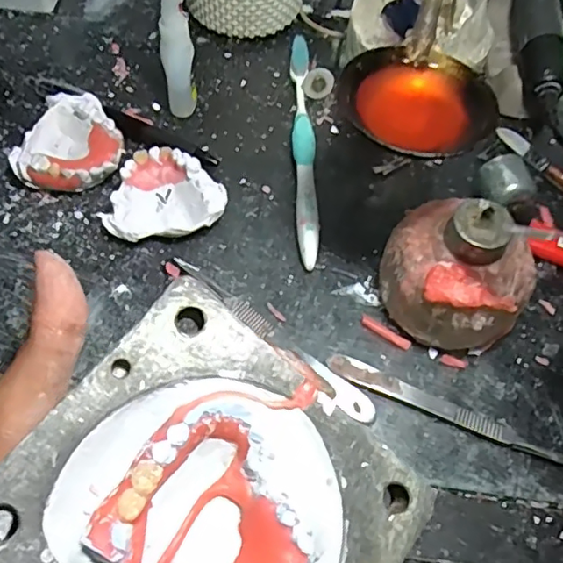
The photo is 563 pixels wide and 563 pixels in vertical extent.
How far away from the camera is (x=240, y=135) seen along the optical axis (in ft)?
1.25

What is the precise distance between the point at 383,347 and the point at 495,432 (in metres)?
0.07

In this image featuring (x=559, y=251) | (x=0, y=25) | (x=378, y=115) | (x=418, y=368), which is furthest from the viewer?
(x=0, y=25)

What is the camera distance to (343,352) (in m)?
0.31

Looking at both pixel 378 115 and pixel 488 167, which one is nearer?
pixel 378 115

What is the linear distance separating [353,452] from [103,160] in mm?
227

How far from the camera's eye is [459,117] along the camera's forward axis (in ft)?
0.88

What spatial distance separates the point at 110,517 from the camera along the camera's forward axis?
187 millimetres

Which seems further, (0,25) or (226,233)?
(0,25)

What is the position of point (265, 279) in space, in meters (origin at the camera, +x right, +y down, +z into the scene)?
(-0.009, -0.001, 0.330)

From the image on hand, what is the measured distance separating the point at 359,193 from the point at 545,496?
0.20 metres

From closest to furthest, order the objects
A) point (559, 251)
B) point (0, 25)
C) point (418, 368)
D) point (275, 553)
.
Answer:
point (275, 553) < point (418, 368) < point (559, 251) < point (0, 25)

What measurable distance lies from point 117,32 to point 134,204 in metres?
0.17

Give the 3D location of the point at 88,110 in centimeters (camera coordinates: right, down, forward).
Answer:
(-11.7, -10.3, 35.1)

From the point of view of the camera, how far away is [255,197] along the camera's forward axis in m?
0.36

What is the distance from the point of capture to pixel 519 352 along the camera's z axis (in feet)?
1.04

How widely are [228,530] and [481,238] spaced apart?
168 millimetres

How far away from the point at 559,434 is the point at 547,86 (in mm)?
216

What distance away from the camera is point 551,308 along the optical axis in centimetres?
33.1

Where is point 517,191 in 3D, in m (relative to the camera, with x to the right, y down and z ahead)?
(0.139, -0.053, 0.341)

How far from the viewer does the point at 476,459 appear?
0.943 ft

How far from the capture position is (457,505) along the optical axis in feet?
0.91

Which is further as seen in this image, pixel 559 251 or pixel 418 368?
pixel 559 251
